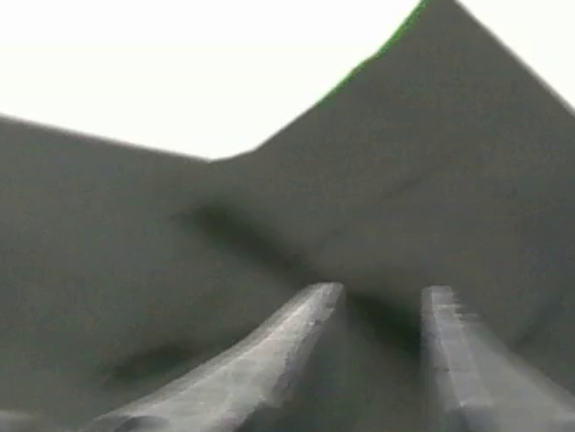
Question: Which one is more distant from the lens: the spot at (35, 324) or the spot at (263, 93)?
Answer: The spot at (35, 324).

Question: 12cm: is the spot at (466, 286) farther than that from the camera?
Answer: Yes.

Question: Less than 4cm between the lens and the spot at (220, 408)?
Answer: No.

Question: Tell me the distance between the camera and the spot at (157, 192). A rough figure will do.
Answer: 31cm.

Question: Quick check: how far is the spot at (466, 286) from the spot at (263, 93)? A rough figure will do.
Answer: 11cm.

